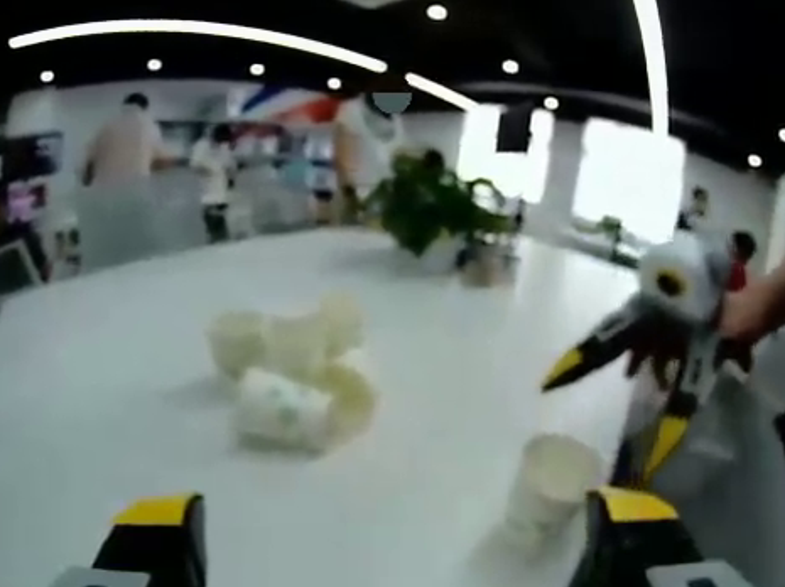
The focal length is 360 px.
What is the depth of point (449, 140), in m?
5.32
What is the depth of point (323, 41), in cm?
328.5
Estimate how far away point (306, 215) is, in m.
2.73
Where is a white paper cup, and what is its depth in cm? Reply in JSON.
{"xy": [279, 410], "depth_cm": 30.9}
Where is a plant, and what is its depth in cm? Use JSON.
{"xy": [422, 206], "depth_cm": 79.9}
